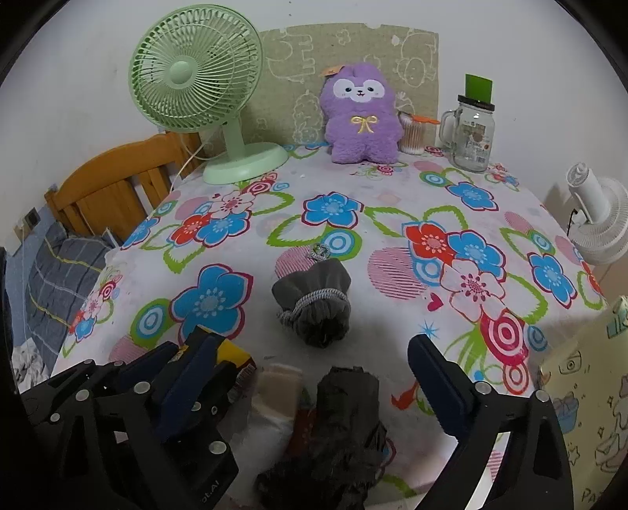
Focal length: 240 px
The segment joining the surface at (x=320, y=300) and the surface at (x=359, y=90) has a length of 38.2 cm.
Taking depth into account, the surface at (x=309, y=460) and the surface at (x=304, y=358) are 8.1 cm apart.
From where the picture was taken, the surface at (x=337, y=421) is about 9.9 cm away.
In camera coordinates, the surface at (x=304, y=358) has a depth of 16.2 cm.
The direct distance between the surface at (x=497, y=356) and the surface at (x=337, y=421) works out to 13.6 cm.
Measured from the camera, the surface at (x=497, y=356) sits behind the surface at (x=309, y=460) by 5.2 cm.
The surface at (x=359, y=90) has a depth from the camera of 32.9 cm.
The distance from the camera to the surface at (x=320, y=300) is 14.8 cm.
